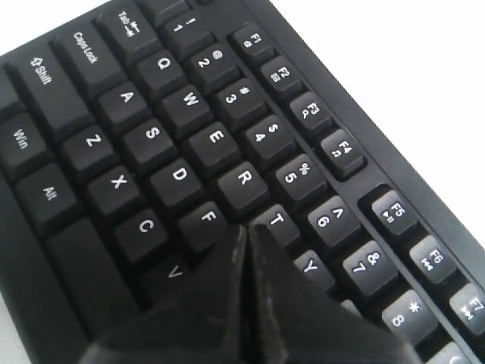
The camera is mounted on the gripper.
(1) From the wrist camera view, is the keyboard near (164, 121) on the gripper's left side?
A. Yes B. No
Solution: A.
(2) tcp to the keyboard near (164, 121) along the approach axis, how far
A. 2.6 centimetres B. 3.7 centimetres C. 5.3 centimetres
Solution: B.
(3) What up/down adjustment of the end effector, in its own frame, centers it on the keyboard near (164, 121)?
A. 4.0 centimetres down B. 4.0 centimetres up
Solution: B.
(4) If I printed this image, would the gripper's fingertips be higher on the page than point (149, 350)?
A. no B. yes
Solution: B.
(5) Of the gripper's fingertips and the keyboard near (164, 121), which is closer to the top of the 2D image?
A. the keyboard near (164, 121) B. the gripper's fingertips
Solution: A.
